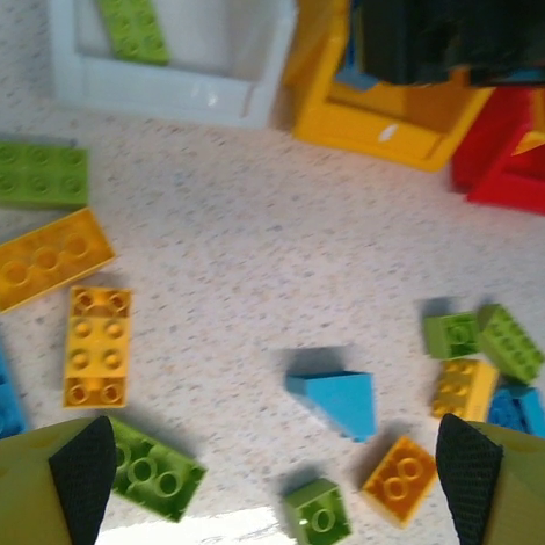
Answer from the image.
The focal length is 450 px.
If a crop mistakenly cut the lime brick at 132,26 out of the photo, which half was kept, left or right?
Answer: Right
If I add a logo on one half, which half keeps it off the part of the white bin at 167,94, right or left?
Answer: Right
